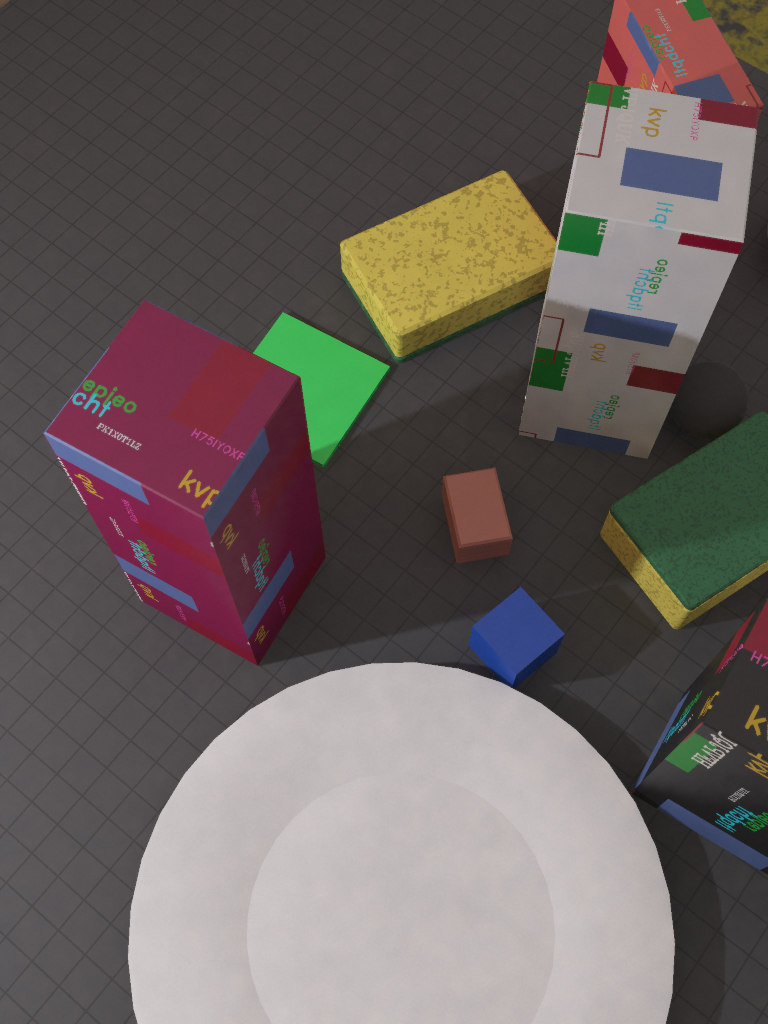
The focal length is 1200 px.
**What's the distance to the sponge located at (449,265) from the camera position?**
685 mm.

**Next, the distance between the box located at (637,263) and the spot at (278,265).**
276 mm.

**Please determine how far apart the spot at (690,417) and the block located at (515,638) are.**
161 mm.

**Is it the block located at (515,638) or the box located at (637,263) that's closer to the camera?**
The box.

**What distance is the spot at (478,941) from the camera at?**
567 mm.

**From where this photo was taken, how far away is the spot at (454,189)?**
748 mm.

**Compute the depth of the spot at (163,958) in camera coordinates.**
556 mm.

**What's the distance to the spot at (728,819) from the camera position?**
543 mm.

